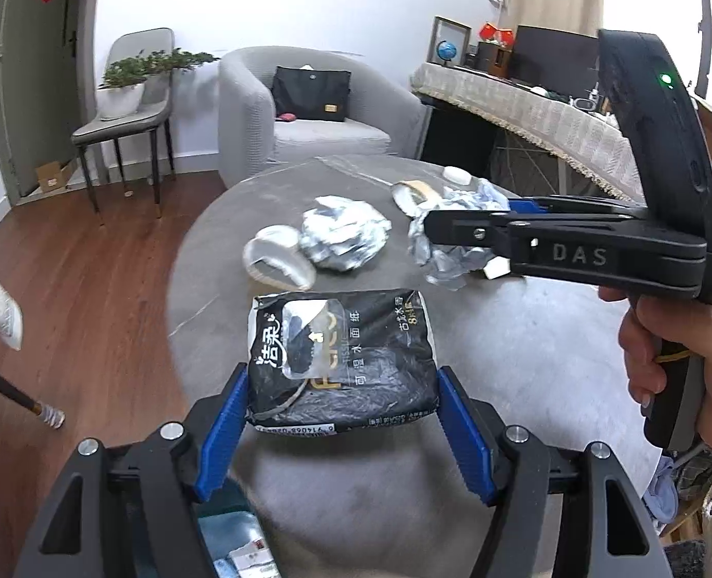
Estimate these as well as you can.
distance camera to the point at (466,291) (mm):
231
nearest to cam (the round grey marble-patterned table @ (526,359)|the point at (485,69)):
round grey marble-patterned table @ (526,359)
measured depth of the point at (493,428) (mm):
79
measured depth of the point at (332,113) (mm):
1159
